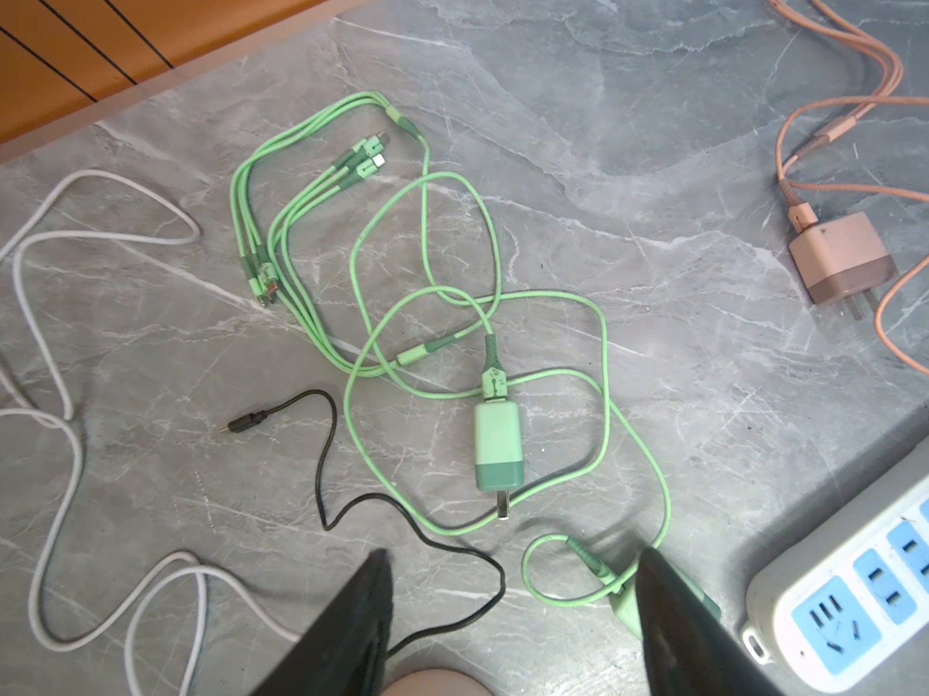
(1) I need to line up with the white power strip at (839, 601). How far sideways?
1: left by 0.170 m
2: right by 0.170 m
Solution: 2
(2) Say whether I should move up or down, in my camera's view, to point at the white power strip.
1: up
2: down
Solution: 2
